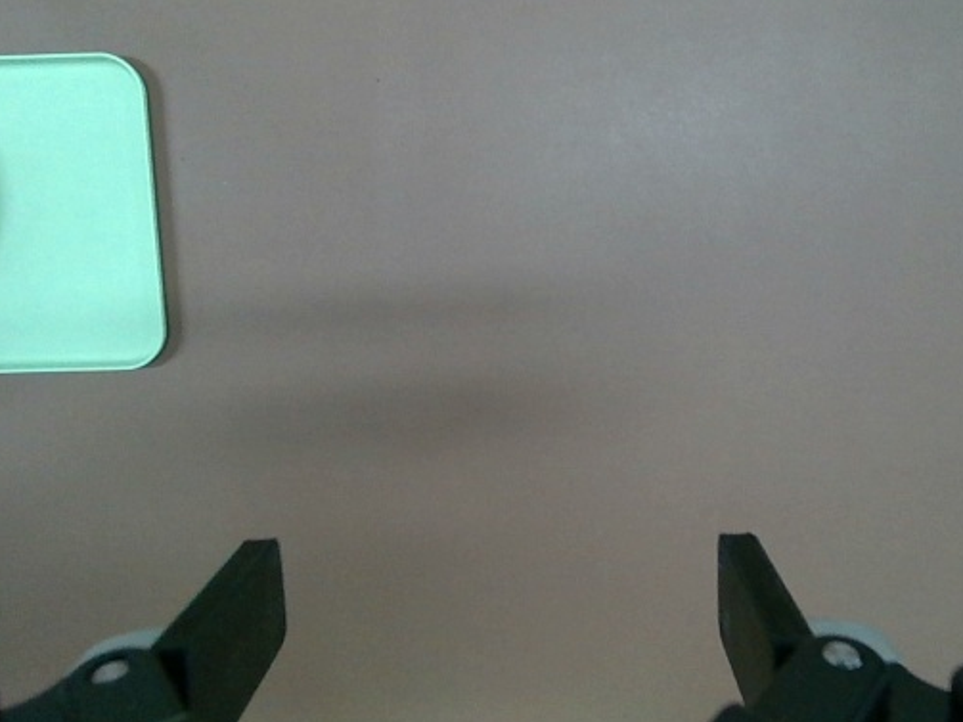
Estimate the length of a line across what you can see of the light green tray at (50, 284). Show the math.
Physical size ~ 26.7 cm
Edge pixels: (41, 55), (50, 369)
Size in the image = sqrt((50 - 41)**2 + (369 - 55)**2) = 314 px
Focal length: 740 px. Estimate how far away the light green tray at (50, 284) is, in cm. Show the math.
Distance = focal length * physical size / size in the image = 740 * 26.7 / 314 = 62.9 cm
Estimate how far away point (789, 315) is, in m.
0.630
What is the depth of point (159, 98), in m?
0.616
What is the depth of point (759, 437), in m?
0.643
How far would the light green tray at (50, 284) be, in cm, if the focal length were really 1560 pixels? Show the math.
Distance = focal length * physical size / size in the image = 1560 * 26.7 / 314 = 132.6 cm
